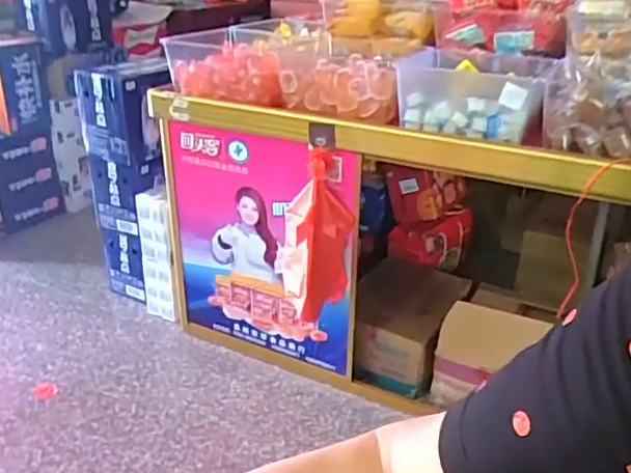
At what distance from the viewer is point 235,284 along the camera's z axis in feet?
5.752

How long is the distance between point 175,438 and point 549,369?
4.584 ft

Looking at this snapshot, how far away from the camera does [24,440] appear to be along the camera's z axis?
1.544 metres

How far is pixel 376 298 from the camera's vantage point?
1.720 metres

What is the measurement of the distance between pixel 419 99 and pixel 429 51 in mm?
318

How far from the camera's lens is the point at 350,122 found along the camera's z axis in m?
1.375

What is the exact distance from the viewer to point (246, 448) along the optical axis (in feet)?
4.921

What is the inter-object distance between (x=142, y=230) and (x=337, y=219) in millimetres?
819

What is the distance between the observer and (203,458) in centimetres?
144.7

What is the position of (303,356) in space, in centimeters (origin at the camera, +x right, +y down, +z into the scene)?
(-3.4, 33.7, 172.4)

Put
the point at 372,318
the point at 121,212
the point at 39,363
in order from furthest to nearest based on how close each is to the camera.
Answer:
the point at 121,212 → the point at 39,363 → the point at 372,318

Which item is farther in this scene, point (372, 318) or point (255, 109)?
point (372, 318)

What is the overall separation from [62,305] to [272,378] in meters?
0.909

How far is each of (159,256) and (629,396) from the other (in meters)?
1.798

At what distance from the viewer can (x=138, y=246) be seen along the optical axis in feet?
6.781

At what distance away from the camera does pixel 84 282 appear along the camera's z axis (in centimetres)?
230.1

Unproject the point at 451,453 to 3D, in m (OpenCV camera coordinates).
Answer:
(0.065, 0.103, 0.290)

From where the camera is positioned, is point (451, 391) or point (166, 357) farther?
point (166, 357)

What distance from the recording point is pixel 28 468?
4.724 ft

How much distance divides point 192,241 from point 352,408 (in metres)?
0.662

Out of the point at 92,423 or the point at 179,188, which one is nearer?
the point at 92,423

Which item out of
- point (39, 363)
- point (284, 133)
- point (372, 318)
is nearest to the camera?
point (284, 133)

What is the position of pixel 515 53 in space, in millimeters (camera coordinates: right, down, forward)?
(504, -462, 1546)
